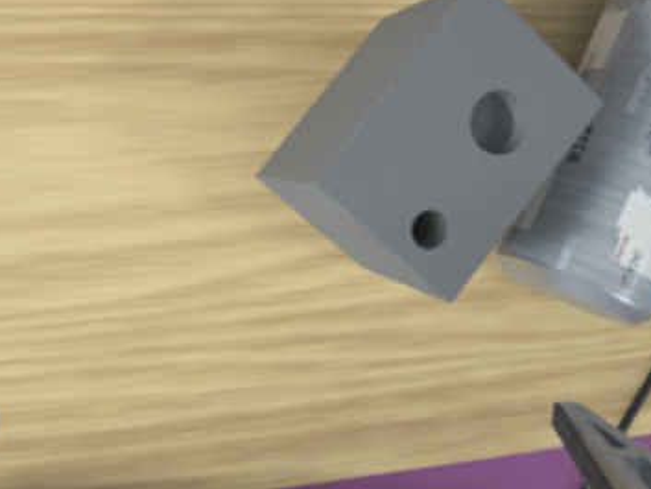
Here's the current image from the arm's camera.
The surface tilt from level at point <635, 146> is 34°.
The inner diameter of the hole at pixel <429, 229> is 1.0 centimeters.
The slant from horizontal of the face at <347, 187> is 0°.
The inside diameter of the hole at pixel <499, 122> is 1.7 centimeters.
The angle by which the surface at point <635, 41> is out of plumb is 28°.
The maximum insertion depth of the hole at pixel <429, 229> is 1.9 centimeters.
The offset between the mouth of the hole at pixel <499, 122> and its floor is 0.7 centimeters.
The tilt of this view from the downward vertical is 18°.
